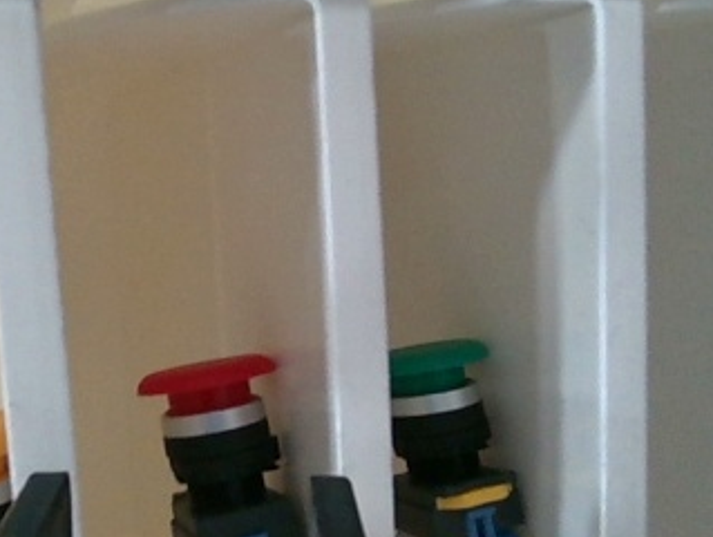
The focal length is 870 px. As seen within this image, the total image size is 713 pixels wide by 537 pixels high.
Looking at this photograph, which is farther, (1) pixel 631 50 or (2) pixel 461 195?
(2) pixel 461 195

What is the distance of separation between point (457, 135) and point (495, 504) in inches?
4.19

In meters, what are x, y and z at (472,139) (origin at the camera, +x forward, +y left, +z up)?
(0.257, -0.033, 0.038)

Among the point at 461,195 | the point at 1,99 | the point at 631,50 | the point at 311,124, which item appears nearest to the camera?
the point at 1,99

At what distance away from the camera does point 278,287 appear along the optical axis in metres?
0.218

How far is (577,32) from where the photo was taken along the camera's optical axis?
207 mm

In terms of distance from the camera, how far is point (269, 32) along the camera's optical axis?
196mm

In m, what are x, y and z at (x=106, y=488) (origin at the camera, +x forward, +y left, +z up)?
(0.259, 0.076, -0.067)

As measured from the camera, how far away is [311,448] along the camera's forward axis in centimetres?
20.9

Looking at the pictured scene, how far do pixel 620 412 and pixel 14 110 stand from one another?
0.505 feet

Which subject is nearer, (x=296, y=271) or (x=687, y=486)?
(x=296, y=271)

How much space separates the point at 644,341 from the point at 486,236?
0.198 feet

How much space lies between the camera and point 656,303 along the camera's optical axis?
28.9 cm

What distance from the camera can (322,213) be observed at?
7.10 inches

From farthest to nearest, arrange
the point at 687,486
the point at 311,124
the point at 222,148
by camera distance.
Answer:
the point at 687,486 → the point at 222,148 → the point at 311,124

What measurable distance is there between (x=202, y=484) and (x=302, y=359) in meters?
0.053

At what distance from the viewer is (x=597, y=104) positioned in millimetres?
206

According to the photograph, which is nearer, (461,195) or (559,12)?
(559,12)

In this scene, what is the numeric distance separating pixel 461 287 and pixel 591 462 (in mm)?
69

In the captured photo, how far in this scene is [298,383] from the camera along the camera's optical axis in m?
0.214

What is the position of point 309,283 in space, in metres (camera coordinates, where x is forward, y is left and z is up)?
(0.195, 0.011, -0.003)

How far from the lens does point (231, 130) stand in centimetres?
23.4

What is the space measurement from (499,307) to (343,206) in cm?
9.2
